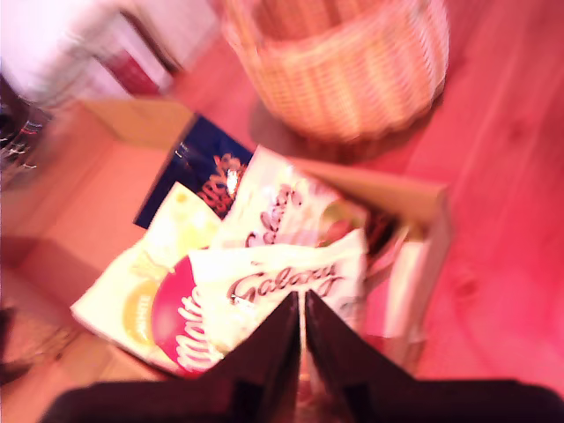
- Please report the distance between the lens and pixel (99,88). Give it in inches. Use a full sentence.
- Pixel (99,88) is at a depth of 20.0 inches.
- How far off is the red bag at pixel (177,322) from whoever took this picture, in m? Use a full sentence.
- Looking through the camera, the red bag at pixel (177,322) is about 0.292 metres away.
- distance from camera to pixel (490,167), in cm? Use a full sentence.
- The z-distance from the camera to pixel (490,167) is 32.7 centimetres.
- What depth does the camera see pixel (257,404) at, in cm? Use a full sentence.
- Pixel (257,404) is at a depth of 6.9 centimetres.
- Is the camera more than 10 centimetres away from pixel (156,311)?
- yes
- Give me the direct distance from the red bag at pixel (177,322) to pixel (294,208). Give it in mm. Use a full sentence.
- The real-world distance between the red bag at pixel (177,322) and pixel (294,208) is approximately 121 millimetres.
